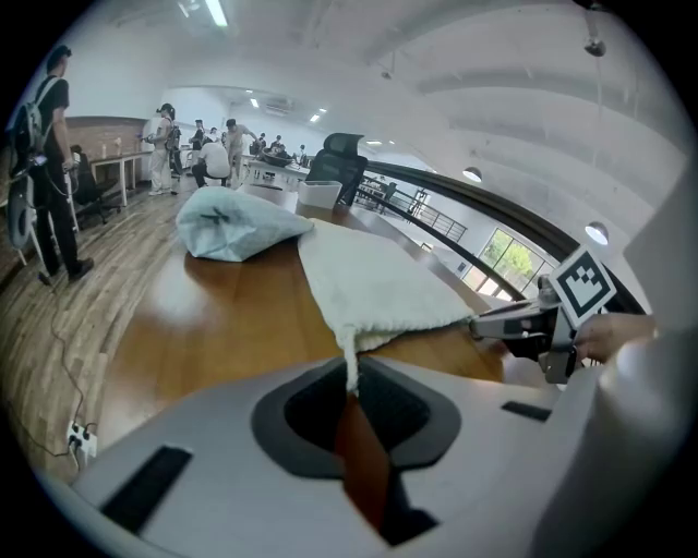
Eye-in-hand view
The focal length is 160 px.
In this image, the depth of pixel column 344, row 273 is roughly 21 cm.
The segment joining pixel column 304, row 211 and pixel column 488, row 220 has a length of 834 cm.
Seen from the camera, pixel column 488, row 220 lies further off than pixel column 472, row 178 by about 246 cm.
